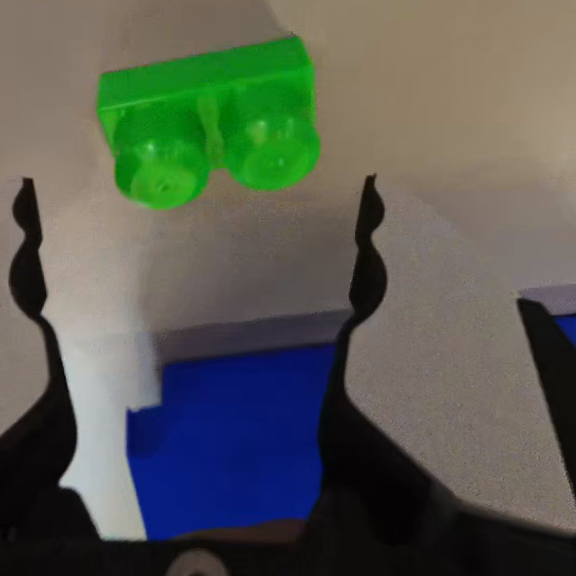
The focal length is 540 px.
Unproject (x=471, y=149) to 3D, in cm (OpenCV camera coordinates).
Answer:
(6.7, -5.5, 21.2)

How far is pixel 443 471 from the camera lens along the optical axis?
70 millimetres

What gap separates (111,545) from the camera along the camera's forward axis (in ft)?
0.177

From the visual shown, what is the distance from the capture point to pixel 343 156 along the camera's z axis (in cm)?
20.1

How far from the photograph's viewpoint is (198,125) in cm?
14.9

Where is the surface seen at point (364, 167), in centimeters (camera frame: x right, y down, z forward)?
(2.8, -4.8, 20.8)

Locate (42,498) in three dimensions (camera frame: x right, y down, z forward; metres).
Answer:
(-0.028, 0.023, 0.060)

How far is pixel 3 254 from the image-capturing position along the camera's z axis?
0.292ft

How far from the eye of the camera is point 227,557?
0.181 feet

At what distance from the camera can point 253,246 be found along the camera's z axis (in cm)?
23.2

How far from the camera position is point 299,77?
0.487ft

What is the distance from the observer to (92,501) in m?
0.436
